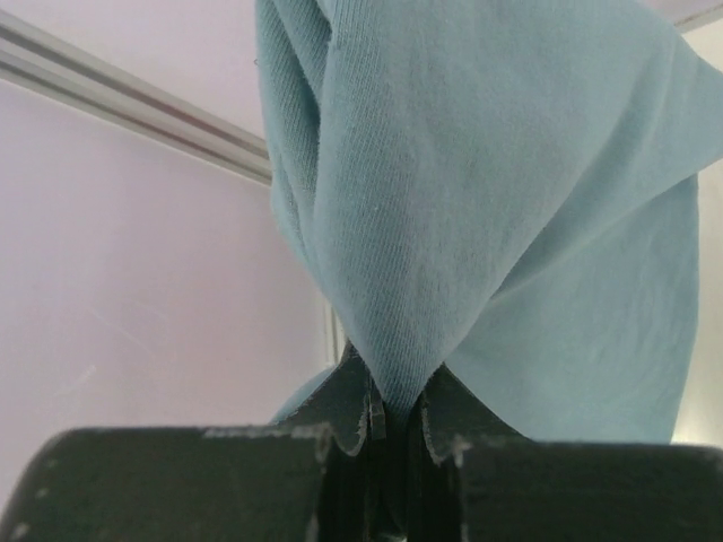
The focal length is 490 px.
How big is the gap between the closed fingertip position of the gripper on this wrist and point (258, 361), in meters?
0.35

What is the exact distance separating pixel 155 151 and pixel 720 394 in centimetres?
47.1

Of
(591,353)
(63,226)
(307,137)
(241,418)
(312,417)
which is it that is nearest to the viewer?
(312,417)

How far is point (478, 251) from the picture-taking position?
0.11 m

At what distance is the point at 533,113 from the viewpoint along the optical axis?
123 millimetres

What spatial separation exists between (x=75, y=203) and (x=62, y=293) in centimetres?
6.7

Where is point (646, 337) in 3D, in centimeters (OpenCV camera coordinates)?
(16.9, 3.9, 27.4)

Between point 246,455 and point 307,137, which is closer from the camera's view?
point 246,455

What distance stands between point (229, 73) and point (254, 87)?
0.03m

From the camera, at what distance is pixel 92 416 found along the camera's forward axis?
35.2cm

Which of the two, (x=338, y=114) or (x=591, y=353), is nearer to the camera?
(x=338, y=114)

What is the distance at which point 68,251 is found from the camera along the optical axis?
363mm

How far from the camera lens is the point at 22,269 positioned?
1.110 feet

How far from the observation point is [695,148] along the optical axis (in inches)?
9.67

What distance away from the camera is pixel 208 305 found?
0.45 m

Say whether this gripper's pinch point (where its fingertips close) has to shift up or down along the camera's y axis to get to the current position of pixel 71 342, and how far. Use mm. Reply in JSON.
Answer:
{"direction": "down", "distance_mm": 31}

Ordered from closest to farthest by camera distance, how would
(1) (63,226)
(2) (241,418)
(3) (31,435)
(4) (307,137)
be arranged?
(4) (307,137)
(3) (31,435)
(1) (63,226)
(2) (241,418)

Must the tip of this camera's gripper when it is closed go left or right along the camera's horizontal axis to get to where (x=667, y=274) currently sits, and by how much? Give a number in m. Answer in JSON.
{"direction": "right", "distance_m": 0.178}

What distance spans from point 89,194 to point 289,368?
0.24 meters

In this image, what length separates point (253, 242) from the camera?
50.2 cm

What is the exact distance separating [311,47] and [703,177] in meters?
0.34

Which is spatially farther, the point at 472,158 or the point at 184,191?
the point at 184,191

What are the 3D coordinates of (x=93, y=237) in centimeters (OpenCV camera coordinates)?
(-19.8, -2.5, 37.8)

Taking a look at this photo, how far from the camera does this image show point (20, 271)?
0.34 m

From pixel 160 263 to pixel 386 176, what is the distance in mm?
363

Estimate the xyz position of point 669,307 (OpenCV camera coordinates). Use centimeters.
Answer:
(19.3, 2.3, 28.9)

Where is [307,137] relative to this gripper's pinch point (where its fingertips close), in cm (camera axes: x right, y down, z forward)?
(-2.2, -4.6, -4.7)
